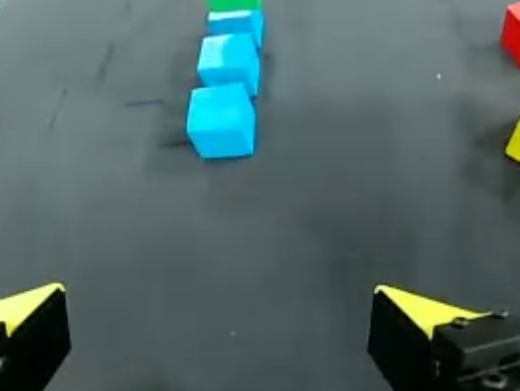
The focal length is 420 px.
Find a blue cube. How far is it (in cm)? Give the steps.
Pixel: (222, 110)
Opposite edges: (221, 86), (221, 156)
Size in pixels = 156 - 86 = 70 px
Actual size ~ 3.9 cm
Depth = focal length * actual size / size in pixels = 420 * 3.9 / 70 = 23.4 cm
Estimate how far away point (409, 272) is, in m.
0.173
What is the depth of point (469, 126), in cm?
20.3
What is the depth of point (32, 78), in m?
0.350
